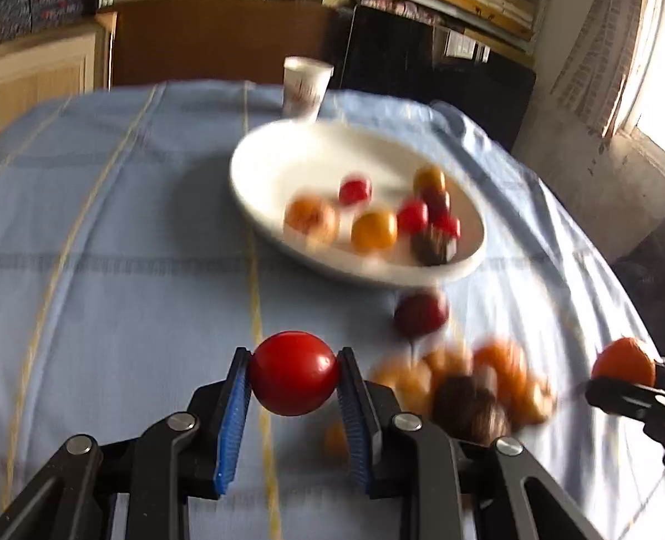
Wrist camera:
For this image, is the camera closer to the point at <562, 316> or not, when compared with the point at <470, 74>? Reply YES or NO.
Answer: YES
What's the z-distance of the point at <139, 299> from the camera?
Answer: about 8.3 inches
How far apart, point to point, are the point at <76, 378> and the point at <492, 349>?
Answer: about 10.6 inches
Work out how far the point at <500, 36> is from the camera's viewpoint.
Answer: about 47.1 inches
